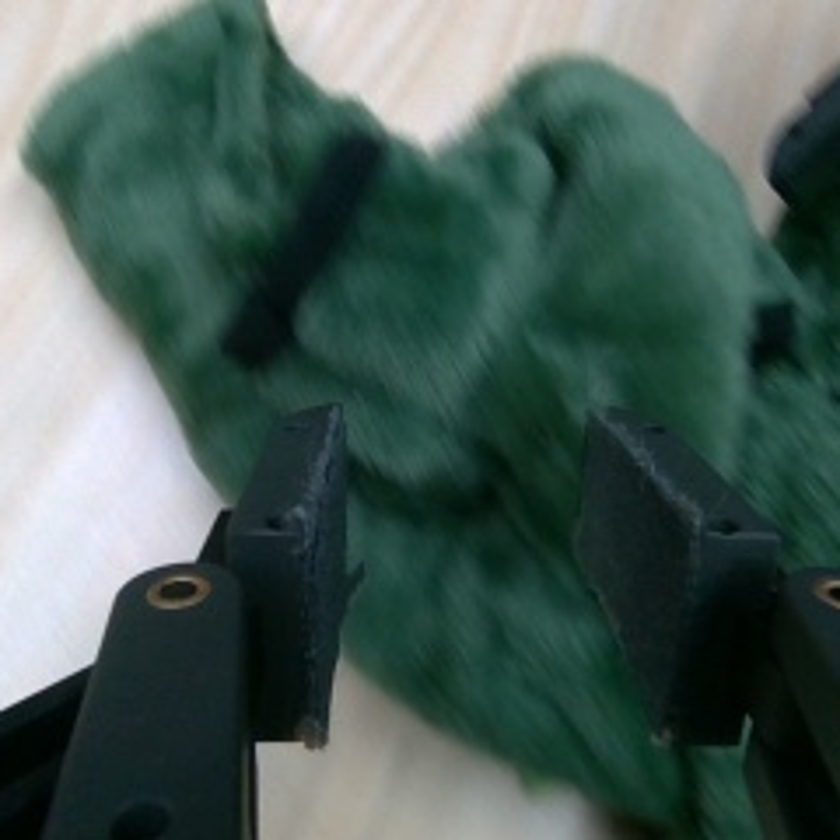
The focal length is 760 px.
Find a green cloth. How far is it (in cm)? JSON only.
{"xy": [551, 278], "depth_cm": 14.7}
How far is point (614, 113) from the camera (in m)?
0.137
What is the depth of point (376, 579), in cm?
15.4
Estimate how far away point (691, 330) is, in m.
0.124
